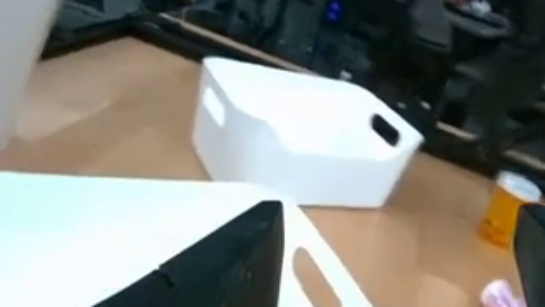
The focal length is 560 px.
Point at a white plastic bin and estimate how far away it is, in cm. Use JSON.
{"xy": [266, 147], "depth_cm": 45.0}
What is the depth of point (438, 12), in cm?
72.0
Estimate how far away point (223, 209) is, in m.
0.321
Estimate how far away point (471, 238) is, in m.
0.574
